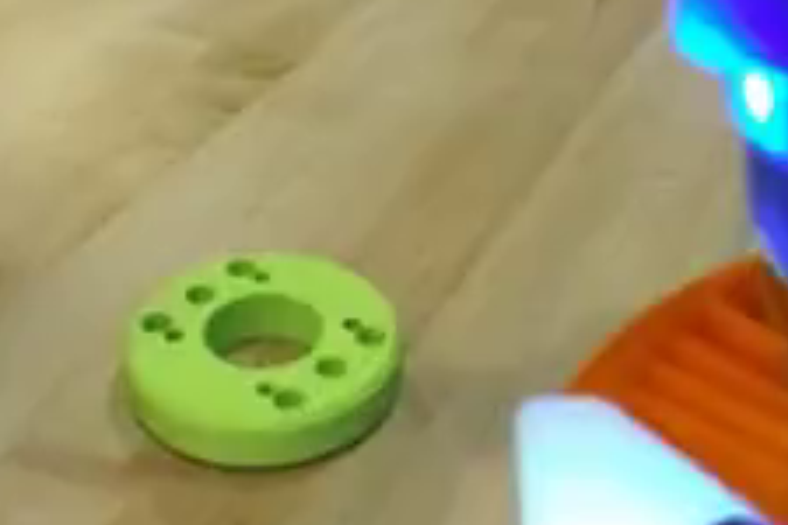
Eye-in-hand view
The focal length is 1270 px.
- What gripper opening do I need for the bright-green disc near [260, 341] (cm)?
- 8.6 cm.
